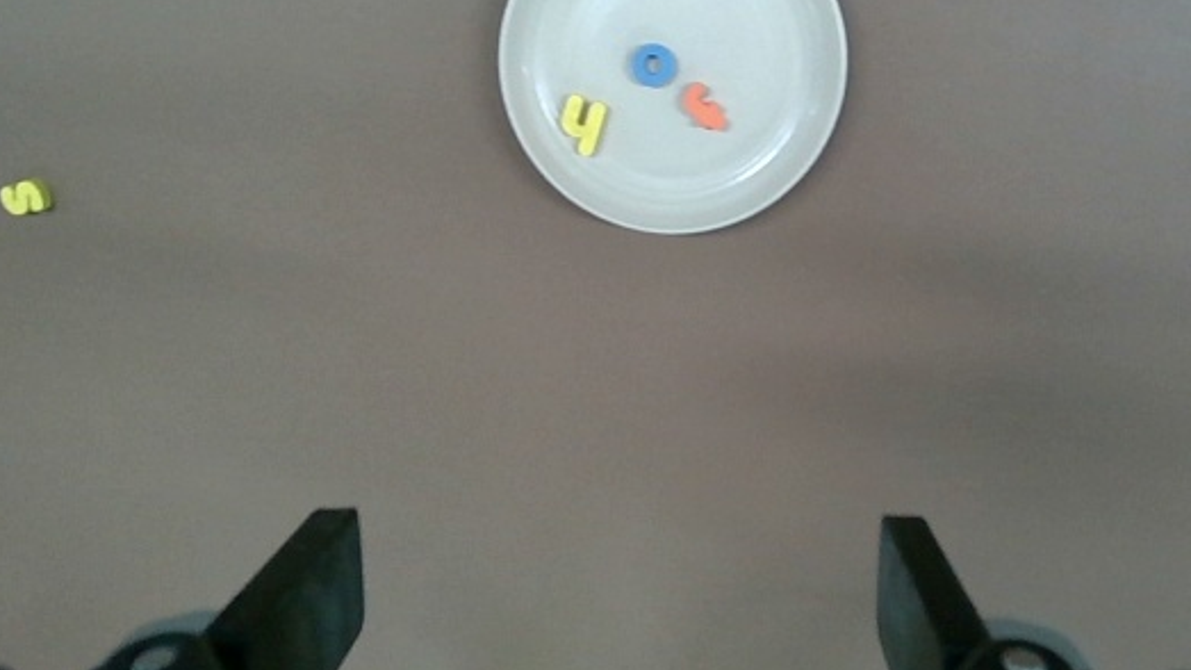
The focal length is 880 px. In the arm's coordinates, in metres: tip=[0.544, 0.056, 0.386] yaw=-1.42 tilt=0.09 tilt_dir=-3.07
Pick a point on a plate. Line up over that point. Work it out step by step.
Plate: pixel (672, 5)
Where the gripper would land: (666, 182)
Offset right in the image ~ 0.005 m
Offset up in the image ~ 0.104 m
Image right, in the arm's axes = (cos(yaw), sin(yaw)) = (cos(-1.42), sin(-1.42)) = (0.150, -0.989)
Image up, in the arm's axes = (-sin(yaw), cos(yaw)) = (0.989, 0.150)
Move = offset right * image right + offset up * image up = 0.005 * (0.150, -0.989) + 0.104 * (0.989, 0.150) = (0.104, 0.011) m
Target = tip + move = (0.544, 0.056) + (0.104, 0.011) = (0.648, 0.067) m
Length of the move = sqrt(0.104**2 + 0.011**2) = 0.105 m
Lined up before the move (within 0.02 m)? 0.105 >= 0.02, so no
